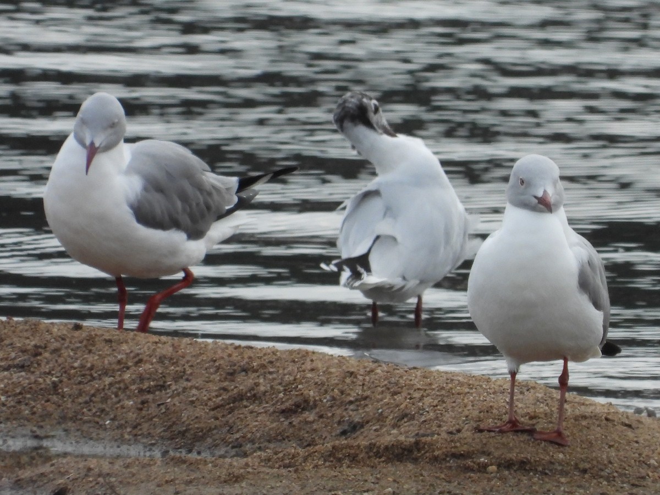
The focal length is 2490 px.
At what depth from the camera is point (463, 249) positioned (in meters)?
17.0

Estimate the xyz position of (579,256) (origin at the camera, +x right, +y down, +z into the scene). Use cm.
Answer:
(97, 3, 968)

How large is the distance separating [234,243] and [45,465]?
422 inches

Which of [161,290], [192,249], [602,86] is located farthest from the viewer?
[602,86]

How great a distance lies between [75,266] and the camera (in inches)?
727

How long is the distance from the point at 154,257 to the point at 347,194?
841 cm

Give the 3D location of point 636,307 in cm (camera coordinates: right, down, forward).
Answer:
(204, 40, 1659)

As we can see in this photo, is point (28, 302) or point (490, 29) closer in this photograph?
point (28, 302)

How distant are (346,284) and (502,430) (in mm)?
5945

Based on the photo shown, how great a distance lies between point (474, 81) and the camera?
3175 centimetres

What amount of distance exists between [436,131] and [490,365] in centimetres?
1267

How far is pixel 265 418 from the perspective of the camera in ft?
34.0

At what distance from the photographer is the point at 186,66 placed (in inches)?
1296

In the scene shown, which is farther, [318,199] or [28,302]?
[318,199]

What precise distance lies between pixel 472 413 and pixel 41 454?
1.77m

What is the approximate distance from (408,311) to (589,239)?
243 cm

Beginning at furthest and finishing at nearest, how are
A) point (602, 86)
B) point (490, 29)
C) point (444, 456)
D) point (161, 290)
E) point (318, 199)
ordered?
point (490, 29), point (602, 86), point (318, 199), point (161, 290), point (444, 456)

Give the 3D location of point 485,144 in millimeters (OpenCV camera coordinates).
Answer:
(1619, -1075, 25937)

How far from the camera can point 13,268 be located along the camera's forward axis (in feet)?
59.1

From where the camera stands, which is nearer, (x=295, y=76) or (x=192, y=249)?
(x=192, y=249)

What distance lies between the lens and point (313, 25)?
3928 centimetres

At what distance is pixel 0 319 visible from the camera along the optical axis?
1271 centimetres

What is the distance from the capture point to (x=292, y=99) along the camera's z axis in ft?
97.8
